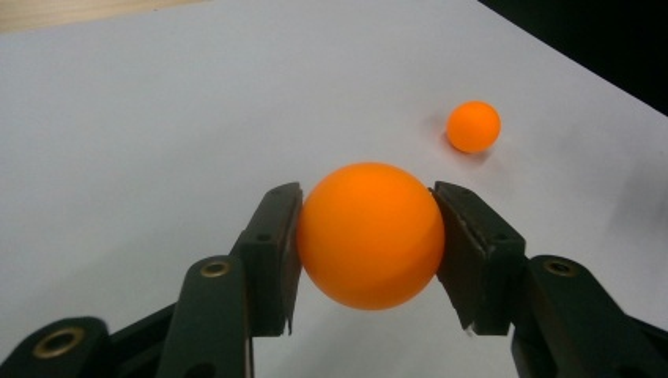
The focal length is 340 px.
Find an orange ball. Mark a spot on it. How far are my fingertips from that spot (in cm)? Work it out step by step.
Where the fingertips would meet: pixel (363, 211), depth ≈ 11.4 cm
Orange ball: pixel (369, 227), depth ≈ 6.8 cm
Forward = object depth - fingertip depth = 6.8 - 11.4 = -4.6 cm
Right of the fingertips ≈ -0.3 cm
Down from the fingertips ≈ 0.0 cm
Distance = √(forward² + right² + down²) = √((-4.6)² + (-0.3)² + 0.0²) = 4.6 cm
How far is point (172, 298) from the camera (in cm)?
16.6
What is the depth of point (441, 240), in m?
0.082
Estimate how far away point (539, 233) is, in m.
0.246
